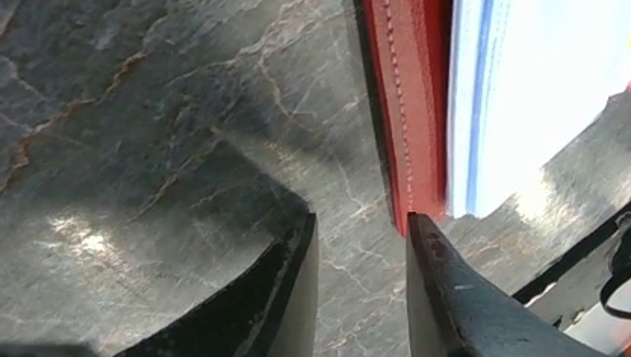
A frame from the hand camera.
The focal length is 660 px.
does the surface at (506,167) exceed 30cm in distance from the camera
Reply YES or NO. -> NO
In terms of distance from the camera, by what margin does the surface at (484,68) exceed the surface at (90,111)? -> The difference in camera distance, the surface at (484,68) minus the surface at (90,111), is 2.9cm.
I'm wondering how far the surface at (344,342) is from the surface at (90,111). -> In the real scene, the surface at (90,111) and the surface at (344,342) are separated by 14.8cm, point to point.
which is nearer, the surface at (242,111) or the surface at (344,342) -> In the depth comparison of the surface at (242,111) and the surface at (344,342), the closer one is the surface at (242,111).
